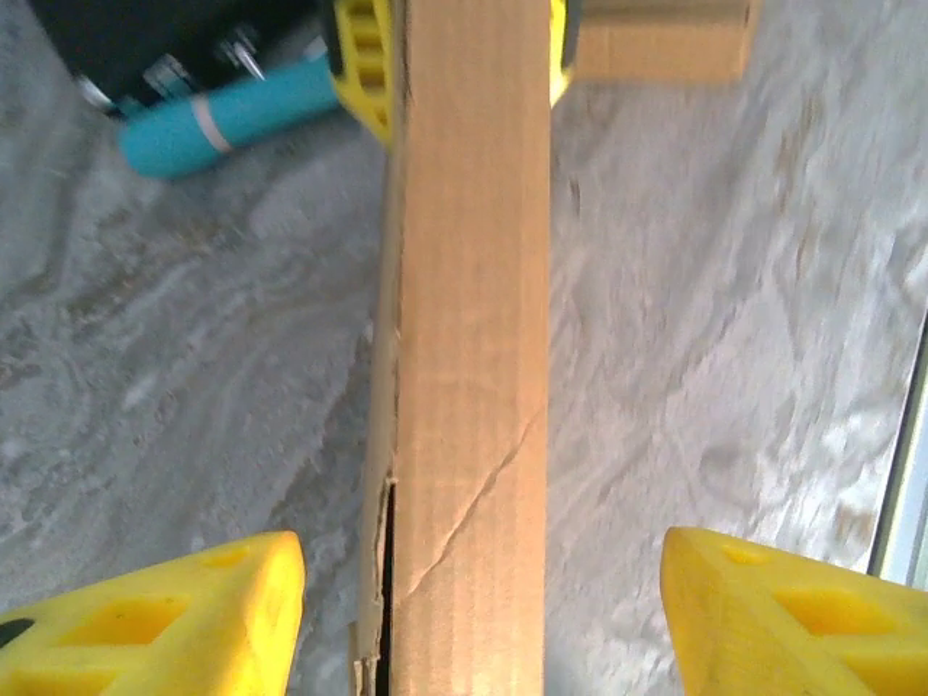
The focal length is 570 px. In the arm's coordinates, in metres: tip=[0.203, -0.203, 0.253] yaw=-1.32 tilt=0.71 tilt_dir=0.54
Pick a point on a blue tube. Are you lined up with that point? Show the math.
Blue tube: pixel (176, 138)
Spot straight below the gripper: (581, 504)
Offset right in the image ≈ -0.254 m
Offset up in the image ≈ 0.237 m
Image right, in the arm's axes = (cos(yaw), sin(yaw)) = (cos(-1.32), sin(-1.32)) = (0.248, -0.969)
Image up, in the arm's axes = (-sin(yaw), cos(yaw)) = (0.969, 0.248)
Move = offset right × image right + offset up × image up = -0.254 × (0.248, -0.969) + 0.237 × (0.969, 0.248) = (0.167, 0.305) m
New position = tip + move = (0.203, -0.203) + (0.167, 0.305) = (0.370, 0.102) m
Length of the move = √(0.167² + 0.305²) = 0.348 m
Lined up (within 0.02 m)? 0.348 ≥ 0.02, so no
